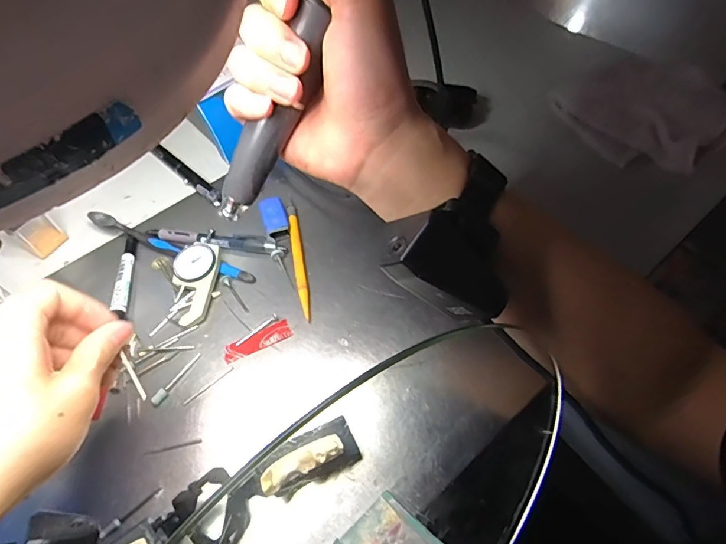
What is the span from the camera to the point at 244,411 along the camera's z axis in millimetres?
334

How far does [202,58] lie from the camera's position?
0.127 metres

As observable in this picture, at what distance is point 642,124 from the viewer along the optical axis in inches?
18.56

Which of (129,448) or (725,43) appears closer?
(129,448)

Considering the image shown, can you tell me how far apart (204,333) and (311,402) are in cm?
11.0

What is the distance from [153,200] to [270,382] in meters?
0.254

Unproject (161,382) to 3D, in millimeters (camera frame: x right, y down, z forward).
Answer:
(-157, 86, 348)

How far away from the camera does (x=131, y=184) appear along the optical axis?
1.591ft

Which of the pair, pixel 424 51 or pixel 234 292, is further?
pixel 424 51

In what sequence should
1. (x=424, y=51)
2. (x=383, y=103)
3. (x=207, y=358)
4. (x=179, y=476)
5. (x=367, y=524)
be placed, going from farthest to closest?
(x=424, y=51) → (x=207, y=358) → (x=179, y=476) → (x=367, y=524) → (x=383, y=103)

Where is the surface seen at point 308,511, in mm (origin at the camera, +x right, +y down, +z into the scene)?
(-36, 157, 294)

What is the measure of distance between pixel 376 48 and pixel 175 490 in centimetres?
30.0

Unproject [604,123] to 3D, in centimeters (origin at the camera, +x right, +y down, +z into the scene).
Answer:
(26.0, -16.0, 48.6)

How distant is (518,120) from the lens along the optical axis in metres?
0.528

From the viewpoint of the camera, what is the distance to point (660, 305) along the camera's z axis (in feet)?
0.904

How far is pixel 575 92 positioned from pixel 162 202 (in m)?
0.582

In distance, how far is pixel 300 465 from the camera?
0.923 feet

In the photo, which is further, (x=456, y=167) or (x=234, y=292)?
(x=234, y=292)

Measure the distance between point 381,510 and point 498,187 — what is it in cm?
21.0

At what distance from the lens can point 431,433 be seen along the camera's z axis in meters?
0.316

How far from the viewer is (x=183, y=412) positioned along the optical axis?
335mm

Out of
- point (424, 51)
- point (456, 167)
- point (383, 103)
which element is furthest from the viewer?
point (424, 51)

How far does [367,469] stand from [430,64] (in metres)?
0.667
